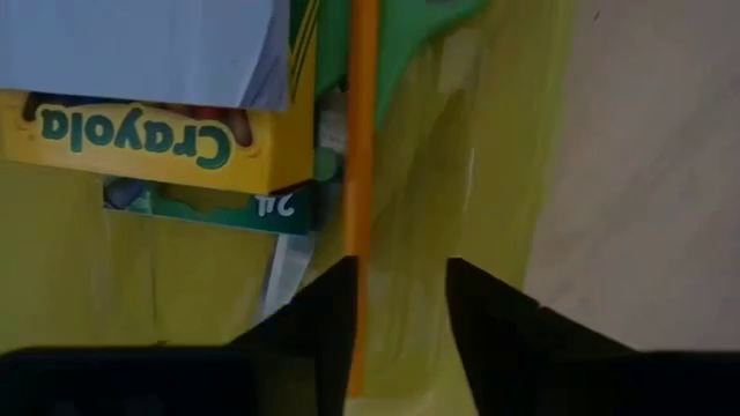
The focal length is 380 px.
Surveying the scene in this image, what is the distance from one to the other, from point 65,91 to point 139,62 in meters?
0.022

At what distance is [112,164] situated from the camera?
0.096 meters

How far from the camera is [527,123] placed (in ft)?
0.402

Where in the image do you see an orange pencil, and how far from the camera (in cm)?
(361, 173), 11.1 cm

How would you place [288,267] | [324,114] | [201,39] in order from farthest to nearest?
[288,267] > [324,114] > [201,39]

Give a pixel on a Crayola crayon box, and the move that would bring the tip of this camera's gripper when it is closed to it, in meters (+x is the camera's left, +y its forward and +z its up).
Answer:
[152,138], offset (0.064, -0.018, 0.037)

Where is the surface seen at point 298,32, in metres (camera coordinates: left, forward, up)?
(0.018, 0.093, 0.045)

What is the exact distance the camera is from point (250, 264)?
0.132 metres

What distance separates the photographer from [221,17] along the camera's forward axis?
0.254 feet

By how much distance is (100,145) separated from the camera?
0.095 m

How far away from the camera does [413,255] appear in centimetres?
13.2

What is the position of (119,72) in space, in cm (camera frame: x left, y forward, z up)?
(5.7, 8.4, 3.2)

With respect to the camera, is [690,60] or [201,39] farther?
[690,60]

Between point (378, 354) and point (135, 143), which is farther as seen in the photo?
point (378, 354)

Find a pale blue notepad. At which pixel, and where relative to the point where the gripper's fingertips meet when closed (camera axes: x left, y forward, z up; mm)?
[138,46], offset (62, -28, 56)

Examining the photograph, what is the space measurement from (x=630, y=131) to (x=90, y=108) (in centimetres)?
16.2

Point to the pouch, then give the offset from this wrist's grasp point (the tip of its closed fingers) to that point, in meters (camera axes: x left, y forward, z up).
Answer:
(405,329), offset (-0.002, 0.029, -0.024)

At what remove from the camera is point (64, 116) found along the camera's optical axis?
0.308ft

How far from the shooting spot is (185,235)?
0.426 ft

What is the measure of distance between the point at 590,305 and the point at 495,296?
0.300 feet

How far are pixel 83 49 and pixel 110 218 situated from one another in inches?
2.46
